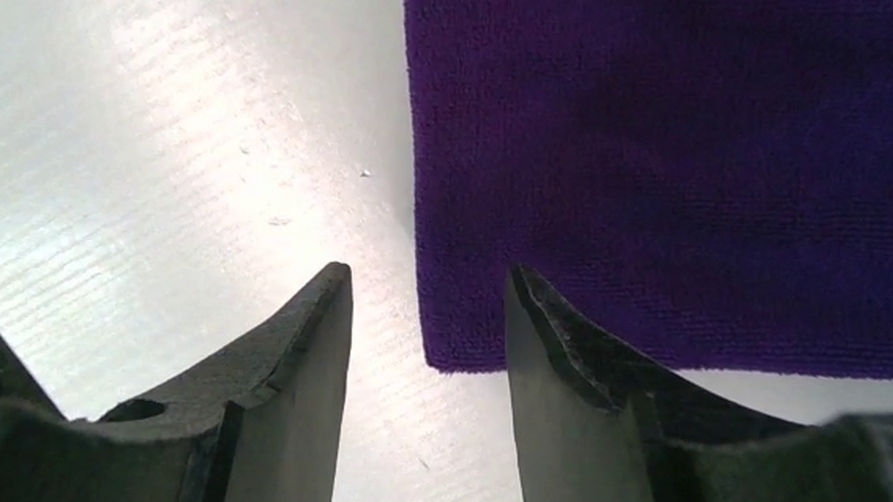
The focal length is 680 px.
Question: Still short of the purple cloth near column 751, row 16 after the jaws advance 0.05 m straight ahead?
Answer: No.

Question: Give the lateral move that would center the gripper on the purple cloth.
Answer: Right 0.069 m.

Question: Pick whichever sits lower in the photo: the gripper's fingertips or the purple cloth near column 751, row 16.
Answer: The gripper's fingertips.

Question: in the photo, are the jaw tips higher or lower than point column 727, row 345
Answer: Higher.

